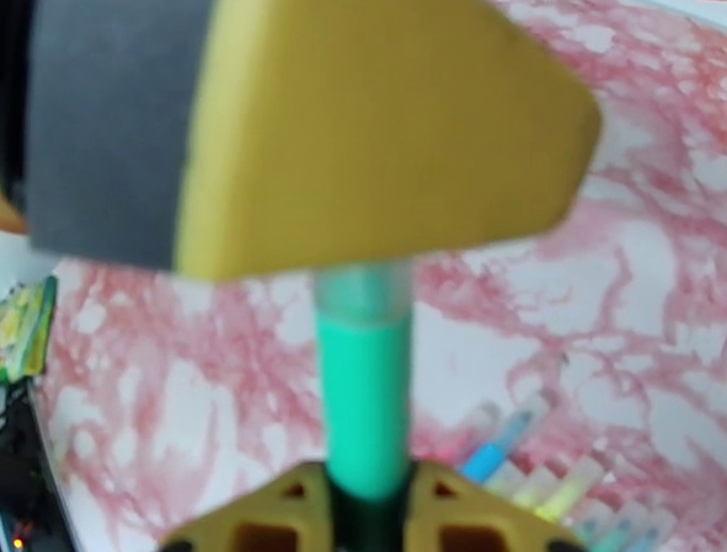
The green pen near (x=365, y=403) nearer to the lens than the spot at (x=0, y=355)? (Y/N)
Y
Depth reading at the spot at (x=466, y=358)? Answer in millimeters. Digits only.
292
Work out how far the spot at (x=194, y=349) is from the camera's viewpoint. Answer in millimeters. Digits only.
376
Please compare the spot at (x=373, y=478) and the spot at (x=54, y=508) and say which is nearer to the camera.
spot at (x=373, y=478)
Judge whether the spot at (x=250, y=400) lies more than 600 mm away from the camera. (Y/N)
N
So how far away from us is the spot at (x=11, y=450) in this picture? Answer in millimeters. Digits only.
385
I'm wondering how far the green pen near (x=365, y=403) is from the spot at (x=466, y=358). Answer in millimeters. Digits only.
231
